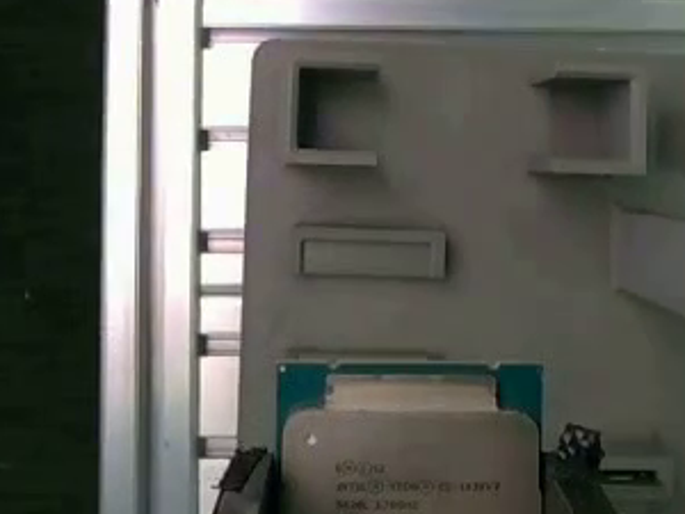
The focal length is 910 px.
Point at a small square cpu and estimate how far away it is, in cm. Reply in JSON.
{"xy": [412, 462], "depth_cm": 14.9}
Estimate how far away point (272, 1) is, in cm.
35.8
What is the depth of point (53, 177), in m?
1.168
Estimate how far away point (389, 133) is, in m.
0.351
